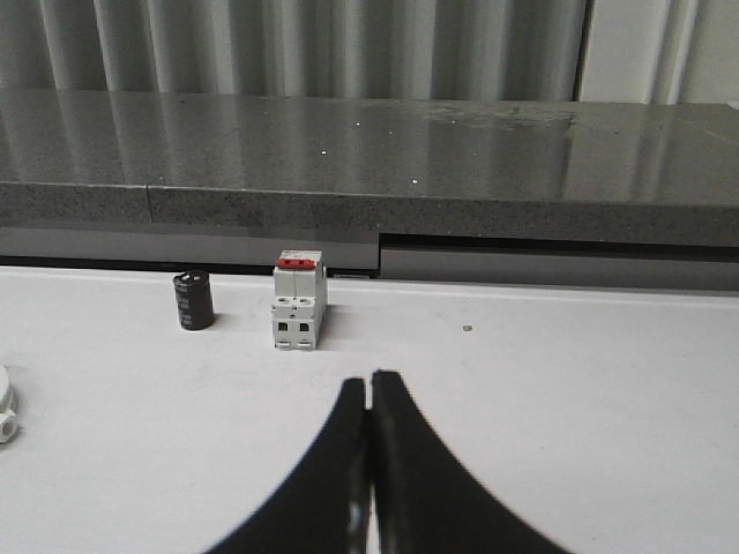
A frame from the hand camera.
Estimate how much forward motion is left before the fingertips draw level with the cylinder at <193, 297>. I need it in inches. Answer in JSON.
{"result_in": 13.8}
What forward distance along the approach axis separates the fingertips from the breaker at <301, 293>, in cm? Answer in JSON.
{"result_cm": 33.4}
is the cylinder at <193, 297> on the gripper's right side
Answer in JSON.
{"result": false}
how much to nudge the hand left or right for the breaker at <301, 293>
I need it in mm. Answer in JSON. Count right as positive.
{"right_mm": -59}
